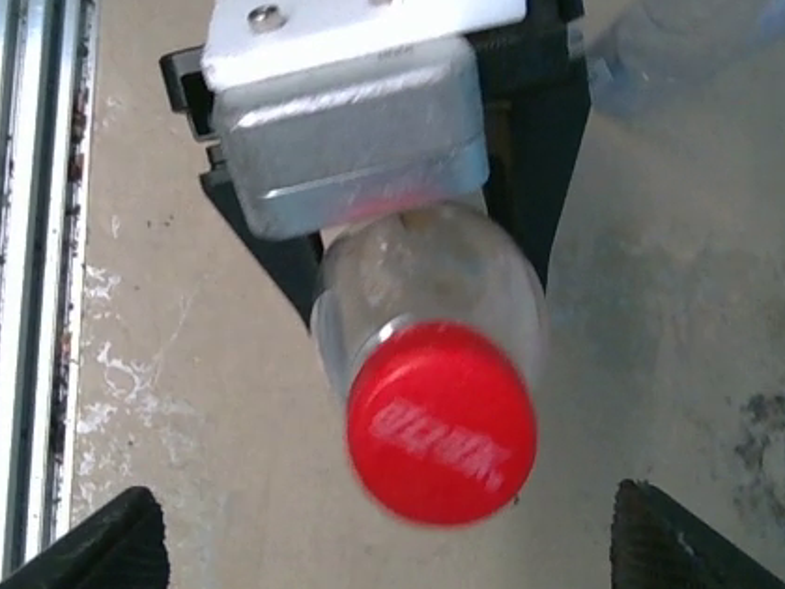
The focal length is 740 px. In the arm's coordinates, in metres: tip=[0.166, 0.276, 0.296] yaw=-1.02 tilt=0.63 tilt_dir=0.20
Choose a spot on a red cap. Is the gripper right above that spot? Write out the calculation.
Red cap: at (440, 410)
Where the gripper would land: (357, 489)
Error right in the picture ≈ 0.012 m
Error up in the picture ≈ 0.012 m
Picture right, in the arm's axes = (cos(yaw), sin(yaw)) = (cos(-1.02), sin(-1.02)) = (0.523, -0.852)
Picture up, in the arm's axes = (-sin(yaw), cos(yaw)) = (0.852, 0.523)
Move = error right × picture right + error up × picture up = 0.012 × (0.523, -0.852) + 0.012 × (0.852, 0.523) = (0.017, -0.004) m
New position = tip + move = (0.166, 0.276) + (0.017, -0.004) = (0.183, 0.272) m
Distance to move = √(0.017² + (-0.004)²) = 0.017 m
Lined up (within 0.02 m)? 0.017 < 0.02, so yes
